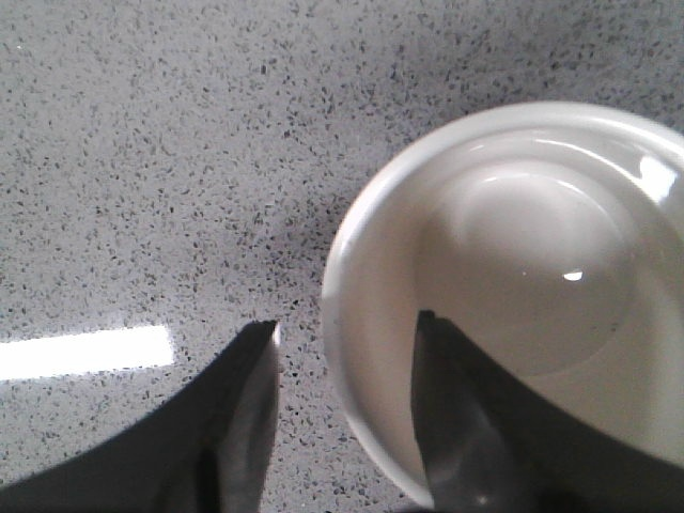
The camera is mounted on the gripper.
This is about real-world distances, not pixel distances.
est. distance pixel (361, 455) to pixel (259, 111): 0.148m.
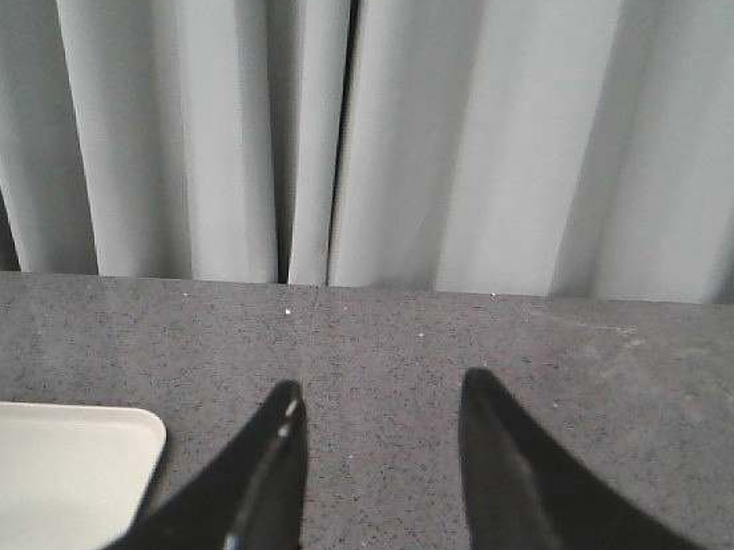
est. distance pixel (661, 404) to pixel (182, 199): 0.487m.
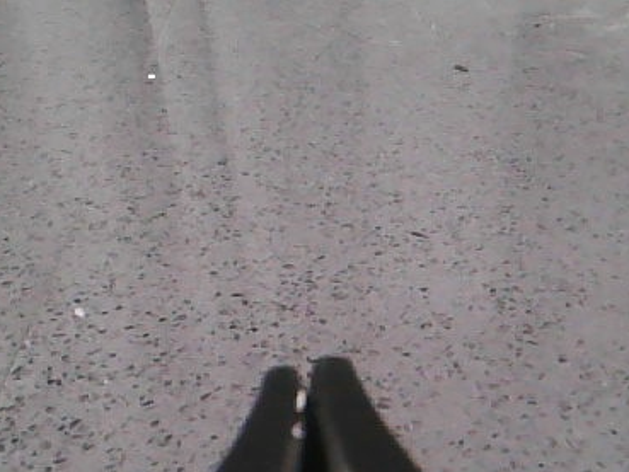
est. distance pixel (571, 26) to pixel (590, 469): 0.364m.
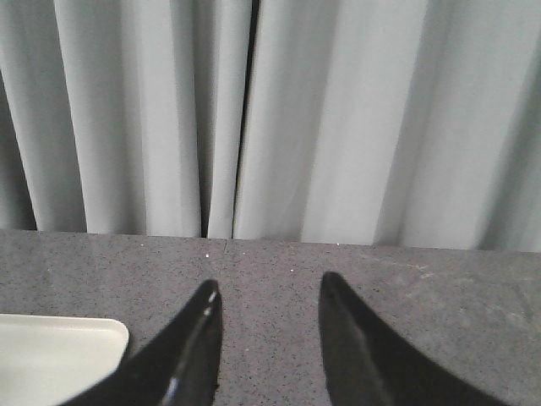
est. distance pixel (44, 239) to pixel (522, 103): 0.745m.
